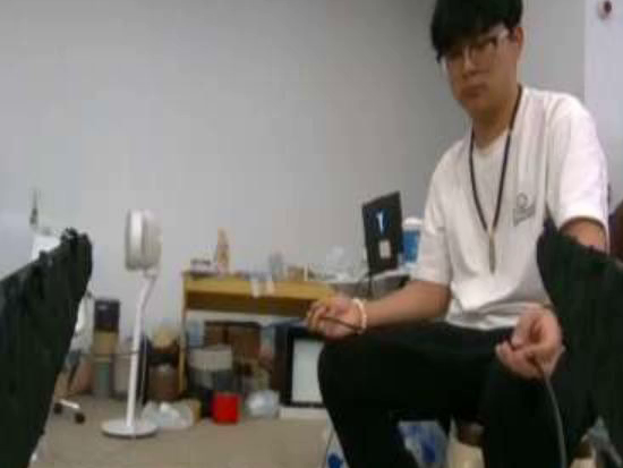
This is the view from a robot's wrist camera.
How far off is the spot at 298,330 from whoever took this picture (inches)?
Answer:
160.4 in.
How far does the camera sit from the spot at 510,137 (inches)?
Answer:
50.1 in.
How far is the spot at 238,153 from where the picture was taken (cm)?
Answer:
490.0 cm.
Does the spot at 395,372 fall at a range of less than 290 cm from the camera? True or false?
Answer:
True.
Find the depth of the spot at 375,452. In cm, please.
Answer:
129.8 cm.
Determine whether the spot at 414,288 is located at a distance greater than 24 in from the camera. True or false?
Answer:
True.
